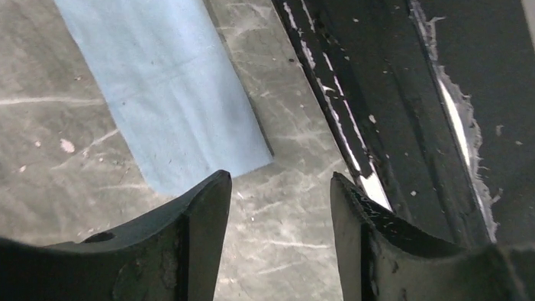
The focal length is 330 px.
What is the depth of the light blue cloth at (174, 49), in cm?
17.4
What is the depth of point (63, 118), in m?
0.174
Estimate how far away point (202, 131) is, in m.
0.181
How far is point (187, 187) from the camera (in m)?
0.189
